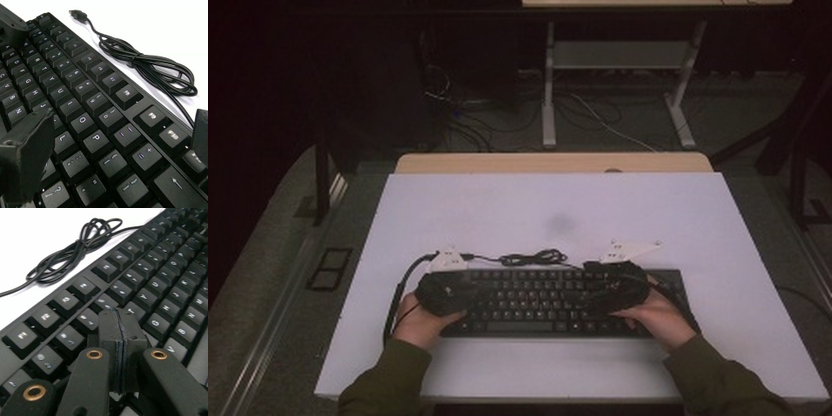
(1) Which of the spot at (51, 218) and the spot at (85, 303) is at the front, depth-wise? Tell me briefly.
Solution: The spot at (85, 303) is nearer.
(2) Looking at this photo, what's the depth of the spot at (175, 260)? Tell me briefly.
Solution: Its depth is about 185 mm.
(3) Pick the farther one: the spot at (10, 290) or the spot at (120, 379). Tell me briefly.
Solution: My answer is the spot at (10, 290).
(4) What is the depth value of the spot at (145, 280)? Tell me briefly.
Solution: Estimated at 166 mm.
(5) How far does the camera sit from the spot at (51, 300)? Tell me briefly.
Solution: The camera is 134 mm from the spot at (51, 300).
